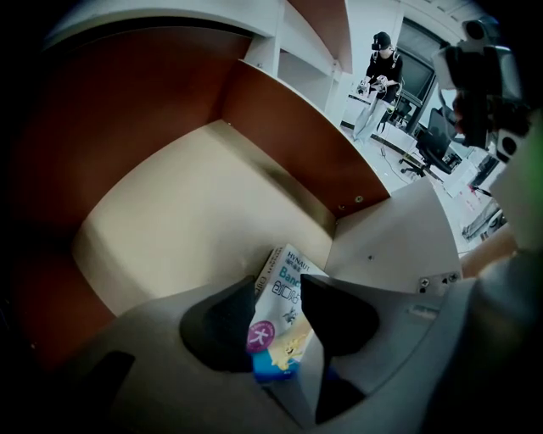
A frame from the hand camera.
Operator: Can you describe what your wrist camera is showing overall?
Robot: Your dark gripper fingers are around a small printed box inside an open compartment with reddish-brown sides and a pale base. In the background, a person in a dark top and cap stands in a bright room with desks and an office chair.
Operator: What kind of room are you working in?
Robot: An office or lab
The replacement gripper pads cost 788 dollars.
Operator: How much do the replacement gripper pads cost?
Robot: 788 dollars
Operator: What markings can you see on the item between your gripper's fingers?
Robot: It has printed lettering, a pink circle with a white mark in it, and a yellow and blue area near one end.
Operator: Give the 3D distance separating point (352, 203) and the single small box located at (284, 318).
Robot: ~7.4 inches
